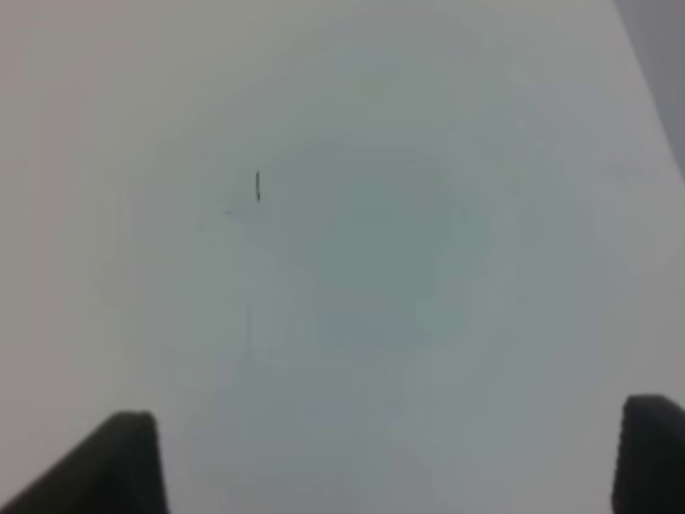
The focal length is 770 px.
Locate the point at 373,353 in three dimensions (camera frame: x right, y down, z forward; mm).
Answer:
(16, 50, 402)

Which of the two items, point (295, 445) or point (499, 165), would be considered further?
point (499, 165)

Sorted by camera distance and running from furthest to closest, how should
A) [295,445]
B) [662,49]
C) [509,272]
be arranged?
1. [662,49]
2. [509,272]
3. [295,445]

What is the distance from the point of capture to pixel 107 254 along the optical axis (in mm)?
404

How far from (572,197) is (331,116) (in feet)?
0.532

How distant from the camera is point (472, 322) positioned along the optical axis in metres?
0.425

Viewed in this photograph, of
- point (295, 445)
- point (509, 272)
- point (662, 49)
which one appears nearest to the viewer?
point (295, 445)

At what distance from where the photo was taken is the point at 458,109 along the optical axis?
1.706 feet

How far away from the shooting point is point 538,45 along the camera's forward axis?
57.7cm

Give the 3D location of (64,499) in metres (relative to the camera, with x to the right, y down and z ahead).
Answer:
(-0.032, 0.028, 0.093)

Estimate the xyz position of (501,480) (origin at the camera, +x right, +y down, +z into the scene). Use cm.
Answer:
(7.7, 10.8, 37.7)

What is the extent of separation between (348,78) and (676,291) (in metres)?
0.245

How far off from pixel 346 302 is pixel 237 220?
0.253 ft

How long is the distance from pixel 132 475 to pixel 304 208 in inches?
13.28

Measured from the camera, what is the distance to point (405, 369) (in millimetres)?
400

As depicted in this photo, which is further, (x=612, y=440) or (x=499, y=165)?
(x=499, y=165)

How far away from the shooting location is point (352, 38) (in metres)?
0.538

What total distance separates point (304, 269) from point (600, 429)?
175 mm

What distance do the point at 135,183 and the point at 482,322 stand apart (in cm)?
20.6

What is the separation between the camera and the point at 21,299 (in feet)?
1.249

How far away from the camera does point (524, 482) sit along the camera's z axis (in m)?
0.378

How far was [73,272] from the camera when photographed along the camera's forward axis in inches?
15.51

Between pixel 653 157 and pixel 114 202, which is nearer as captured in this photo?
pixel 114 202
